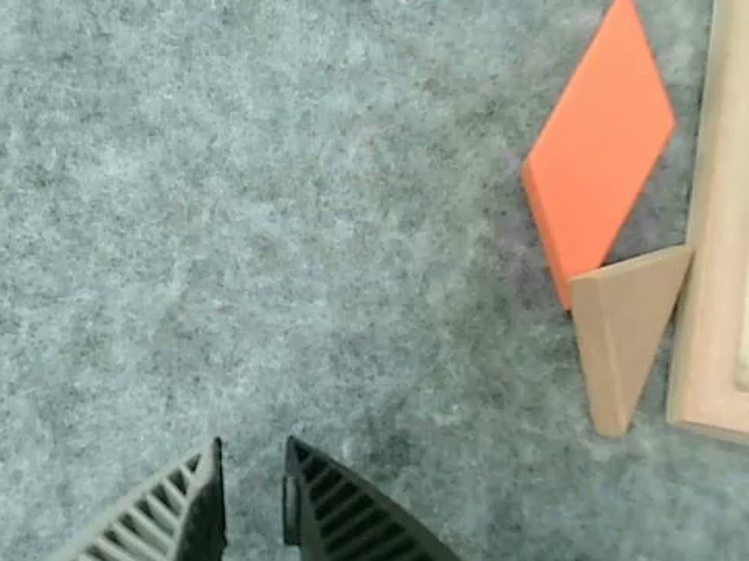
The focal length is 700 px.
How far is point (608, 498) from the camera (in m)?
0.163
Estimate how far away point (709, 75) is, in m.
0.178
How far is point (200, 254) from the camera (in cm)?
17.3
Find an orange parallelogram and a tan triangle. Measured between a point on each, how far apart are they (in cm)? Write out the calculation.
Orange parallelogram: at (600, 140), depth ≈ 16.8 cm
Tan triangle: at (628, 326), depth ≈ 15.5 cm
Offset across the image ≈ 4.5 cm
Depth offset = 16.8 - 15.5 = 1.3 cm
Total distance = sqrt(offset across the image^2 + depth offset^2) = sqrt(4.5^2 + 1.3^2) = 4.7 cm
